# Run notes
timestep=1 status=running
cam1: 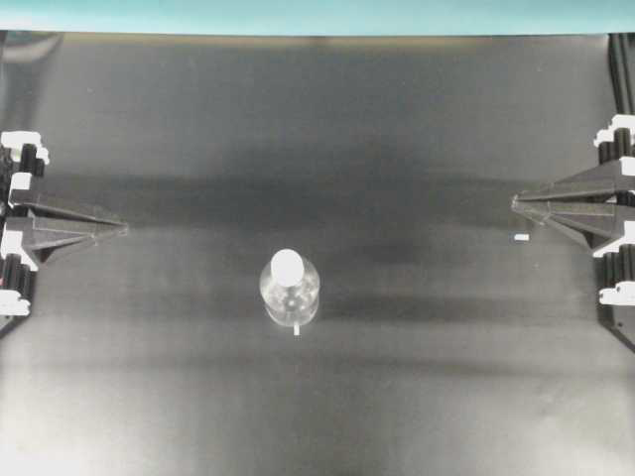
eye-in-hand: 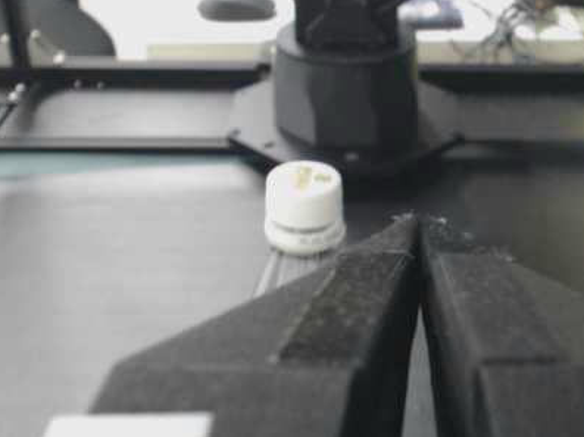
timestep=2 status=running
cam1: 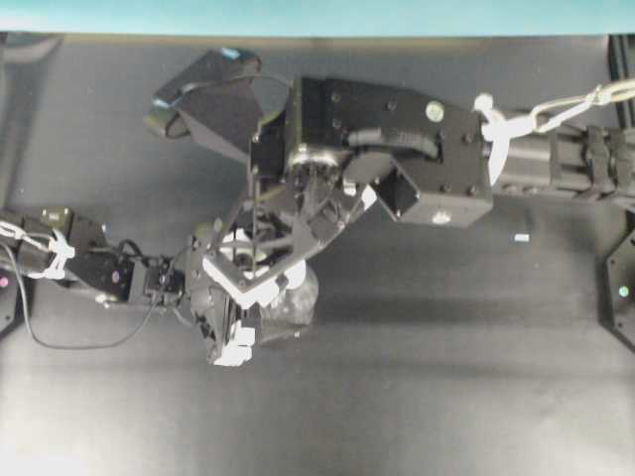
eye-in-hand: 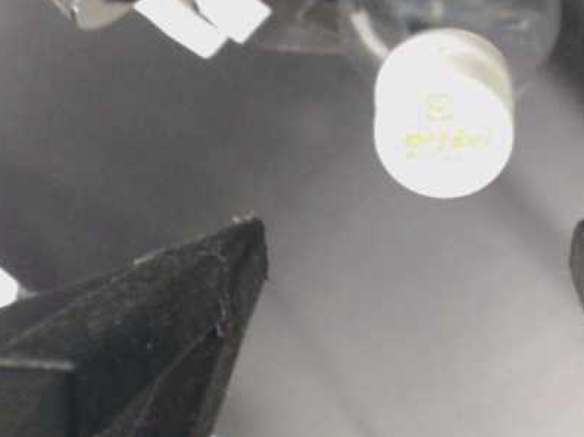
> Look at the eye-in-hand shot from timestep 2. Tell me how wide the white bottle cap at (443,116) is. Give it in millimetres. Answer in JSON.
{"result_mm": 30}
